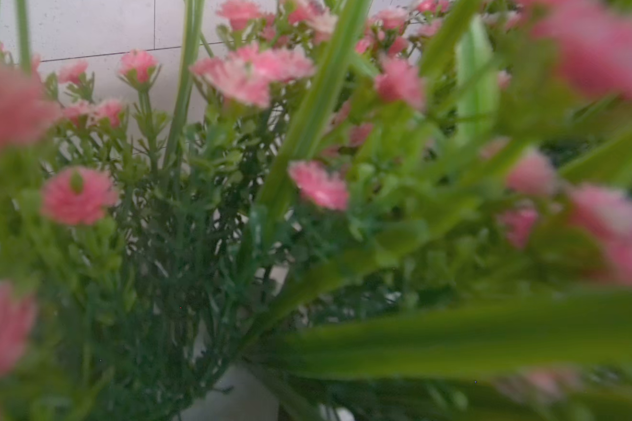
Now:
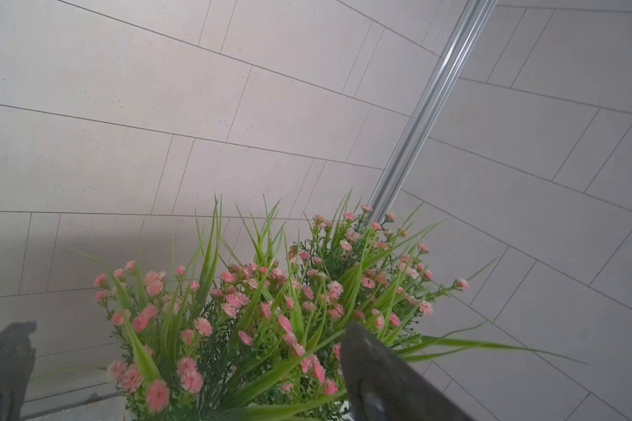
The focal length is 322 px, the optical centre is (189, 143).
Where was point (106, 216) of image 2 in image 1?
[84, 62]
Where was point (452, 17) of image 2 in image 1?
out of view
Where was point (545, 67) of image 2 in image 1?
out of view
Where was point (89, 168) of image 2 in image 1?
out of view
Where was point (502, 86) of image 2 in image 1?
out of view
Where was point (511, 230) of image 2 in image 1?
out of view
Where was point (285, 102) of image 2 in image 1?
out of view
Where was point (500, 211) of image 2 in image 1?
out of view
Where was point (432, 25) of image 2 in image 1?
out of view
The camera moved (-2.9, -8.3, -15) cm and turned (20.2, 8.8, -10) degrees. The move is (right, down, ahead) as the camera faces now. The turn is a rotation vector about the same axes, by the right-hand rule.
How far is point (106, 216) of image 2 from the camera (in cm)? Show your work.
Match in image 1: (84, 62)
Lens distortion: small
Without the rotation = (84, 62) rotated by (-20.2, -8.8, 10) degrees = (37, 154)
Shift in x = 37 - 106 = -69 px
Pixels from centre = 37 - 189 = -152 px
Depth = (focal length * move right - pixels from centre * move ahead) / shift = (322 * (-2.9) - (-152) * (-15)) / (-69) = (-933.8 - 2280) / (-69) = -3213.8 / (-69) = 46.6 cm
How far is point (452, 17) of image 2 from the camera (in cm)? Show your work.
Match in image 1: out of view, so can't triangulate
Depth: about 61.6 cm
